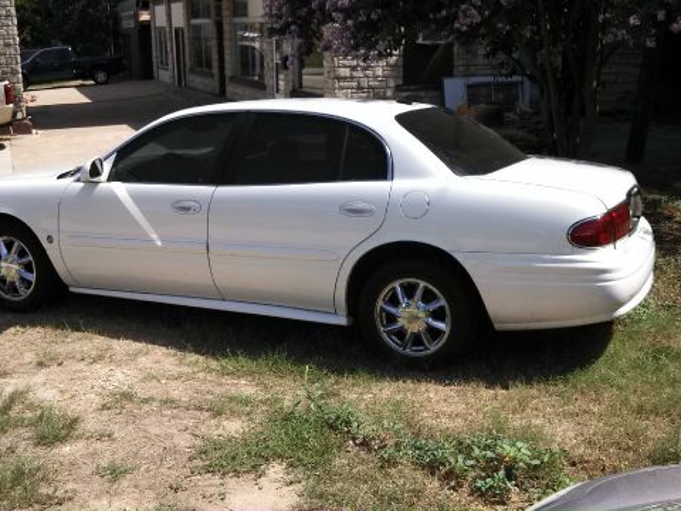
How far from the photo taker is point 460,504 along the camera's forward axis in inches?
135

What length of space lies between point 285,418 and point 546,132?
16.7ft

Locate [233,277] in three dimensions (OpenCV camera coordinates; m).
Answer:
(-0.63, 0.13, 5.13)

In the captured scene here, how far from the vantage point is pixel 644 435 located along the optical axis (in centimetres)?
389

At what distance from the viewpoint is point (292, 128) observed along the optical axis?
5.17 m

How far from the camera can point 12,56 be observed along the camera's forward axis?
18022mm

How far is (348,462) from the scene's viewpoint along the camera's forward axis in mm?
3760

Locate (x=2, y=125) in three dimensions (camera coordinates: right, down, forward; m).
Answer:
(-5.97, -2.29, 15.42)

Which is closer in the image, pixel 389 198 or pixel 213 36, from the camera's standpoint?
pixel 389 198

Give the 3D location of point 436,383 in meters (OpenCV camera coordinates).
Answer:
(0.51, 0.69, 4.59)

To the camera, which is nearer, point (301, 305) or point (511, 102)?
point (301, 305)

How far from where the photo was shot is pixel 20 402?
4.56m

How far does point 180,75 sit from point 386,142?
2504cm

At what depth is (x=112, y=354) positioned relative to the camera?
523 centimetres

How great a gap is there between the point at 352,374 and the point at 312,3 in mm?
3755

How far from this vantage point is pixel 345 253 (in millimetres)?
4751

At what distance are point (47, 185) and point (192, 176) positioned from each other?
1.13 meters

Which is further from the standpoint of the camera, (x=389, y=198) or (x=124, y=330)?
(x=124, y=330)

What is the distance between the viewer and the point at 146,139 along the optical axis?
555 centimetres

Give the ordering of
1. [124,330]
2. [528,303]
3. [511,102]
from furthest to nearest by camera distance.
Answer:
[511,102] → [124,330] → [528,303]

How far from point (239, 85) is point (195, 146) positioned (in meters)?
16.3

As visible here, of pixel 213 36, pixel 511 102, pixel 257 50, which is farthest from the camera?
pixel 213 36

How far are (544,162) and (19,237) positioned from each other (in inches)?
137
